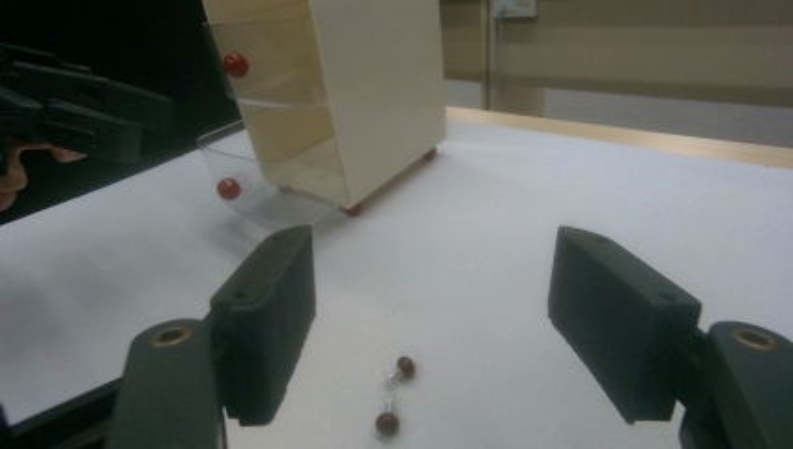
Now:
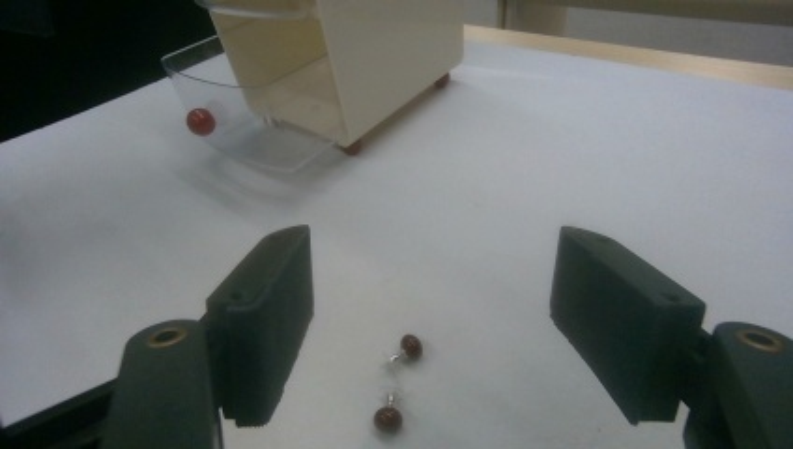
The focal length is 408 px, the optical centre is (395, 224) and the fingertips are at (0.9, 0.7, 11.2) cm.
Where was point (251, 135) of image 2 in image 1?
[267, 200]
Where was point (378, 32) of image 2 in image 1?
[375, 116]
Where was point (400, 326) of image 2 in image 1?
[396, 352]
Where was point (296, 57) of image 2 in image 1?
[307, 137]
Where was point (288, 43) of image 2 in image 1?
[301, 127]
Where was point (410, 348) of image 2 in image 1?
[405, 368]
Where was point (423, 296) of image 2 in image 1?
[416, 328]
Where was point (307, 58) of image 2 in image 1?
[316, 139]
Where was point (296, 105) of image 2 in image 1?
[305, 175]
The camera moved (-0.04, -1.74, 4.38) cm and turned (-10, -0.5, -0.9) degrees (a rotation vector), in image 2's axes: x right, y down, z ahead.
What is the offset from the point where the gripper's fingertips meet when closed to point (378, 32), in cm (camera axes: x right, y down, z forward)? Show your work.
Same point in image 1: (375, 116)
Lens distortion: small
With the camera's turn undone = (375, 116) rotated by (10, 0.5, 0.9) degrees = (380, 35)
Parallax in y = 35 - 32 = 3 px, too small to triangulate
Depth ≈ 26.9 cm
Right of the camera = (x - centre x) × depth / focal length = (378 - 395) × 26.9 / 408 = -1.1 cm
Down from the camera = (y - centre y) × depth / focal length = (32 - 224) × 26.9 / 408 = -12.7 cm
Offset = (right, down, depth) - fingertips = (-1.1, -12.7, 26.9) - (0.9, 0.7, 11.2) = (-2.0, -13.4, 15.7) cm
Between the fingers? no
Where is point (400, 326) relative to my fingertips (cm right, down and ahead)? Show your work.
Same point in image 1: (396, 352)
Lens distortion: small
With the camera's turn undone = (396, 352) rotated by (10, 0.5, 0.9) degrees = (398, 277)
Parallax in y = 277 - 326 = -49 px
Pixels from centre = 277 - 224 = 53 px
Depth = (focal length × move down - pixels from centre × move ahead) / parallax = (408 × (-1.74) - 53 × 4.38) / (-49) = (-709.92 - 232.14) / (-49) = -942.06 / (-49) = 19.2 cm
Right of the camera = (x - centre x) × depth / focal length = (400 - 395) × 19.2 / 408 = 0.2 cm
Down from the camera = (y - centre y) × depth / focal length = (326 - 224) × 19.2 / 408 = 4.8 cm
Offset = (right, down, depth) - fingertips = (0.2, 4.8, 19.2) - (0.9, 0.7, 11.2) = (-0.7, 4.1, 8.0) cm
Between the fingers? no
